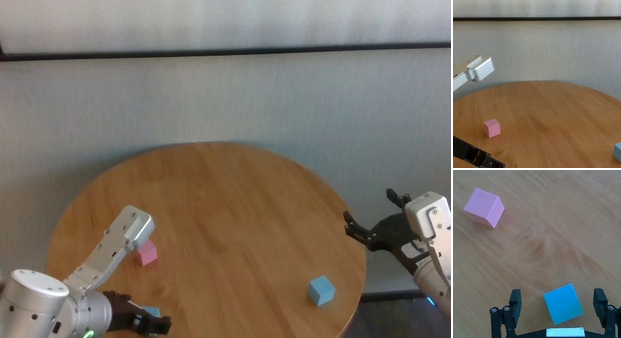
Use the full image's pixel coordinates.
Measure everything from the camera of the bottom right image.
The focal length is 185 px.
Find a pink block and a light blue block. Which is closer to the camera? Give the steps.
Pink block: at (484, 207), depth: about 20.4 cm
Light blue block: at (563, 303), depth: about 17.5 cm
Compare the depths: 17.5 < 20.4
Closer to the camera: light blue block
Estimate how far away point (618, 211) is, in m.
0.232
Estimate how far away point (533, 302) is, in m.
0.206
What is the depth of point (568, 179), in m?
0.246
